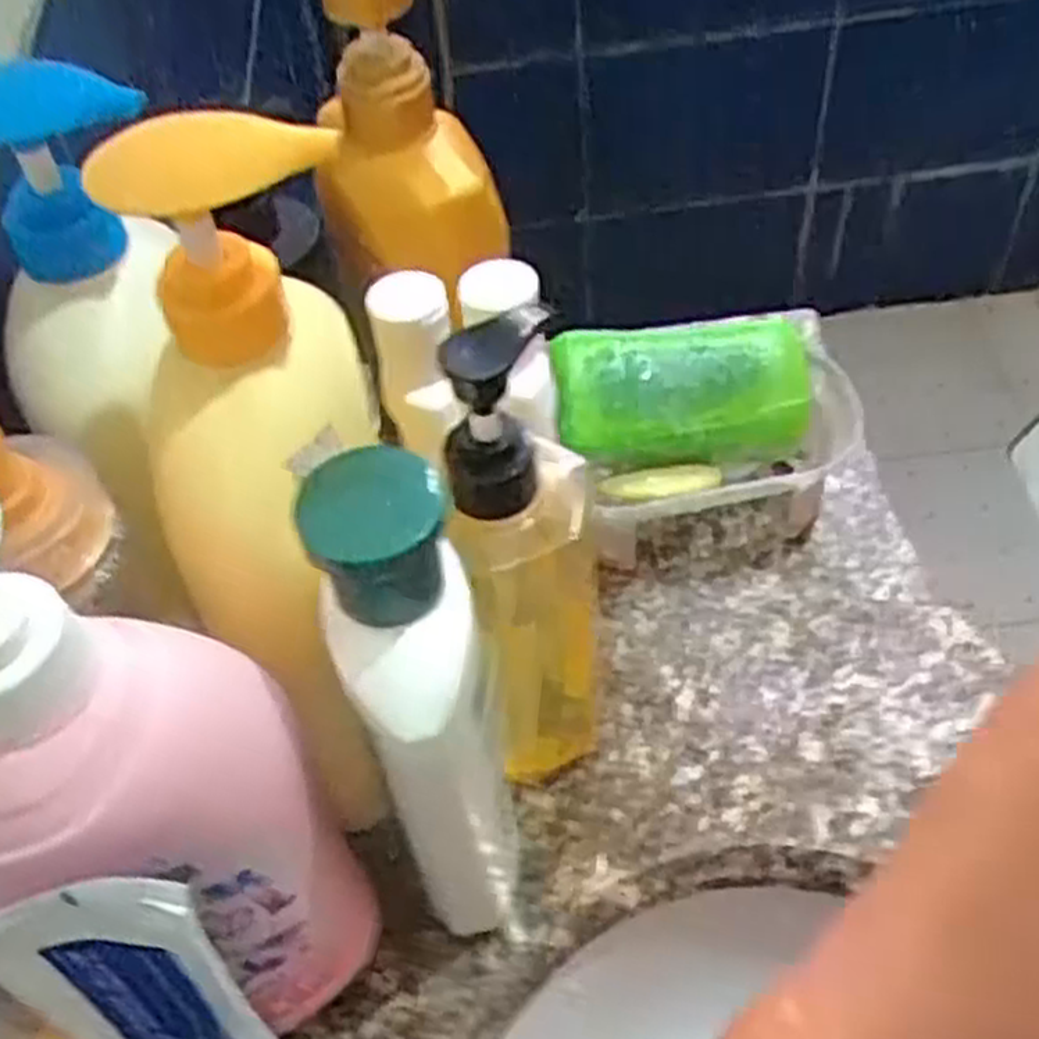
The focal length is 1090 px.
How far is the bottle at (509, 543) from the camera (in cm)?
39.3
